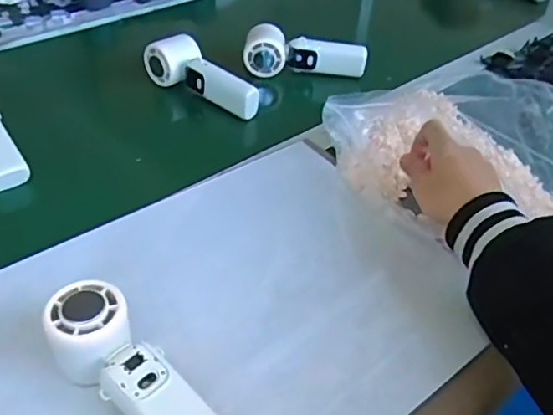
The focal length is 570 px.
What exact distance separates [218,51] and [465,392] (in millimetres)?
783

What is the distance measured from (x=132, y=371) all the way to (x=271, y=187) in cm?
25.9

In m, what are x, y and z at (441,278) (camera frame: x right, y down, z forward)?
(0.144, 0.062, 0.501)

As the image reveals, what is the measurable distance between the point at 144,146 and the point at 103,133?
2.89 inches

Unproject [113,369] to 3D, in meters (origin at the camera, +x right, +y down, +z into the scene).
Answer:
(-0.108, 0.107, 0.380)

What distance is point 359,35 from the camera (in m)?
1.346

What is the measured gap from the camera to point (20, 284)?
463mm

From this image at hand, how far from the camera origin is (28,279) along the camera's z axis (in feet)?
1.525

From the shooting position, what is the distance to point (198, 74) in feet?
2.334

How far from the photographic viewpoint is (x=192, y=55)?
735 millimetres

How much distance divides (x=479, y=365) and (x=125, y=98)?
2.554ft

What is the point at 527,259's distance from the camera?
16.18 inches

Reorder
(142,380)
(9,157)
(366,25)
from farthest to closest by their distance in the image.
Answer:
(366,25) > (9,157) > (142,380)

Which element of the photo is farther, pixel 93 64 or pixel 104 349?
pixel 93 64

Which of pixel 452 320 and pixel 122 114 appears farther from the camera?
pixel 122 114

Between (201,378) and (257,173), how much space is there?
0.774 feet

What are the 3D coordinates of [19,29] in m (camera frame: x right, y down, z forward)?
(-0.368, -0.255, 0.822)

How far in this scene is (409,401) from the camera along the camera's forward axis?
16.73 inches

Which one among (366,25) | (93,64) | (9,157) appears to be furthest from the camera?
(366,25)

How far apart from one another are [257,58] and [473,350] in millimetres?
491

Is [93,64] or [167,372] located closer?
[167,372]

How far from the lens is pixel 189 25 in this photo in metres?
1.019

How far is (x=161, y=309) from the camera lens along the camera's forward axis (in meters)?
0.467
